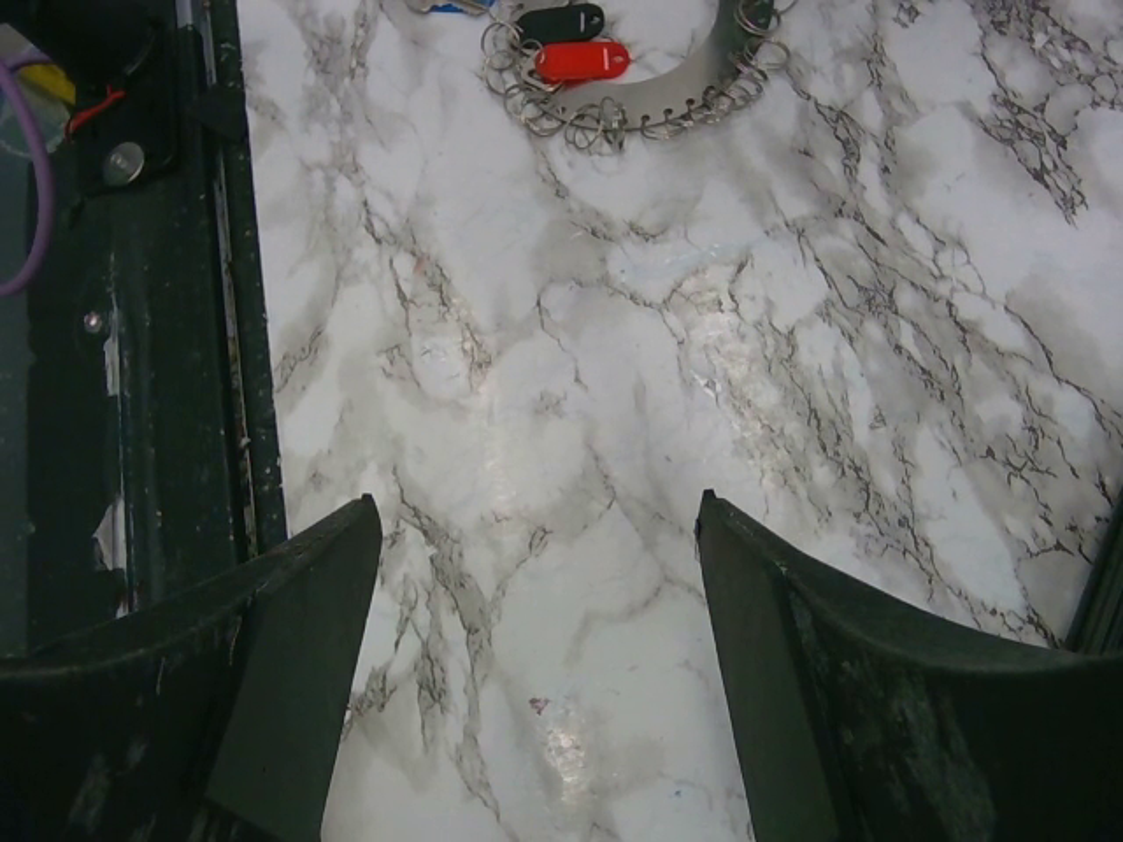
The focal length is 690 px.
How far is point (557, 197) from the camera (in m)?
0.345
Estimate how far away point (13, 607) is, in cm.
35.8
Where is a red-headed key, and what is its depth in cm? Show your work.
Pixel: (593, 60)
Endpoints: (535, 65), (628, 58)
Apparent size = sqrt((628 - 535)**2 + (65 - 58)**2) = 93 px
Actual size ~ 4.8 cm
Distance = focal length * actual size / apparent size = 690 * 4.8 / 93 = 35.6 cm
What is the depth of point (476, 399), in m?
0.328
